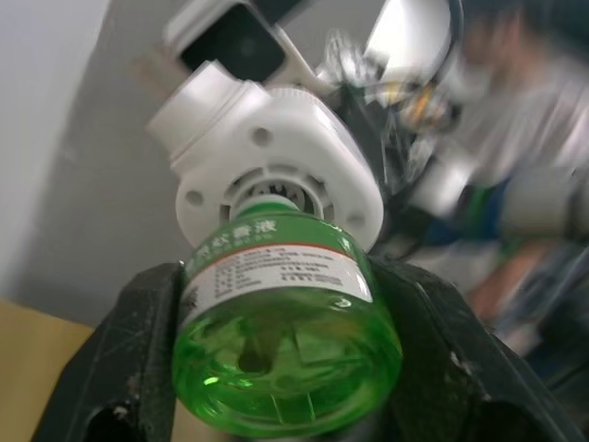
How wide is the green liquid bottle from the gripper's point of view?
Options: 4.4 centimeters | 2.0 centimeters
4.4 centimeters

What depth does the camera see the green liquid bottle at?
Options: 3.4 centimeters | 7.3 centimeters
7.3 centimeters

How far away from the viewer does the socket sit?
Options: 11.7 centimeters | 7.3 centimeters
11.7 centimeters

